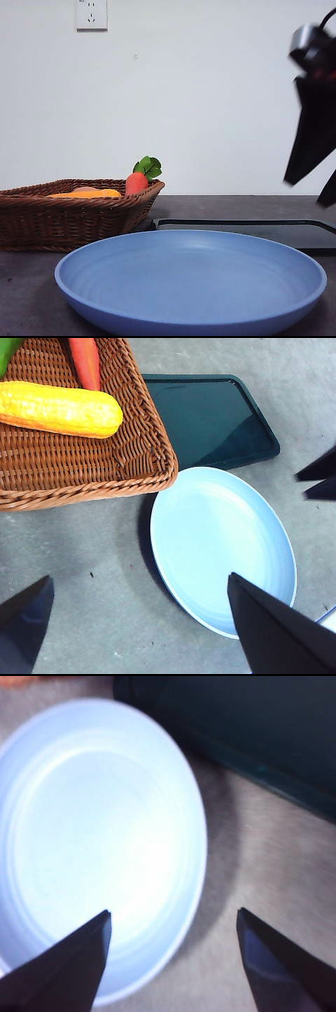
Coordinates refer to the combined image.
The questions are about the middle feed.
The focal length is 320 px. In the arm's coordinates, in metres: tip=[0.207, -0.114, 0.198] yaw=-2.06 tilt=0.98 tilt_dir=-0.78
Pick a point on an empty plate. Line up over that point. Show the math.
Empty plate: at (222, 548)
Spot straight below the gripper: (58, 651)
Gap right in the picture ≈ 0.179 m
Gap up in the picture ≈ 0.120 m
Picture right, in the arm's axes = (cos(yaw), sin(yaw)) = (cos(-2.06), sin(-2.06)) = (-0.470, -0.883)
Picture up, in the arm's axes = (-sin(yaw), cos(yaw)) = (0.883, -0.470)
Move = gap right * picture right + gap up * picture up = 0.179 * (-0.470, -0.883) + 0.120 * (0.883, -0.470) = (0.022, -0.214) m
New position = tip + move = (0.207, -0.114) + (0.022, -0.214) = (0.229, -0.328) m
Distance to move = sqrt(0.022^2 + (-0.214)^2) = 0.215 m
Already lined up (within 0.02 m)? 0.215 >= 0.02, so no
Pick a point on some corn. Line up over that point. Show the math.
Corn: at (49, 408)
Spot straight below the gripper: (58, 651)
Gap right in the picture ≈ -0.047 m
Gap up in the picture ≈ 0.196 m
Picture right, in the arm's axes = (cos(yaw), sin(yaw)) = (cos(-2.06), sin(-2.06)) = (-0.470, -0.883)
Picture up, in the arm's axes = (-sin(yaw), cos(yaw)) = (0.883, -0.470)
Move = gap right * picture right + gap up * picture up = -0.047 * (-0.470, -0.883) + 0.196 * (0.883, -0.470) = (0.195, -0.051) m
New position = tip + move = (0.207, -0.114) + (0.195, -0.051) = (0.402, -0.165) m
Distance to move = sqrt(0.195^2 + (-0.051)^2) = 0.202 m
Already lined up (within 0.02 m)? 0.202 >= 0.02, so no
